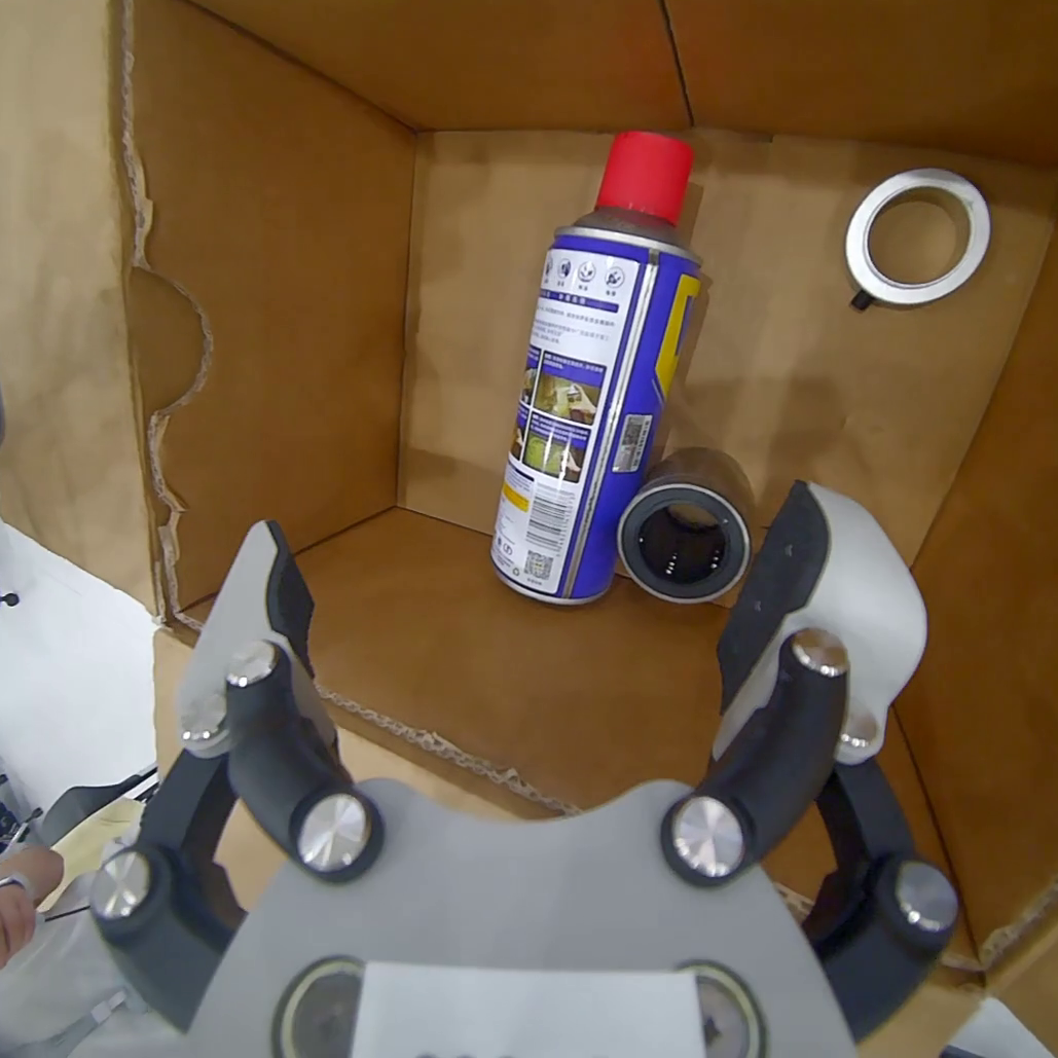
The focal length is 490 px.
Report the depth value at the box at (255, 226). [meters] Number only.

0.185

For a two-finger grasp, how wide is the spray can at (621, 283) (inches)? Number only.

2.3

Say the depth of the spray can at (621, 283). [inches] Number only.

7.0

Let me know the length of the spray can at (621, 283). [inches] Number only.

7.6

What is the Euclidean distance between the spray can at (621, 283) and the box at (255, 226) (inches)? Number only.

5.6

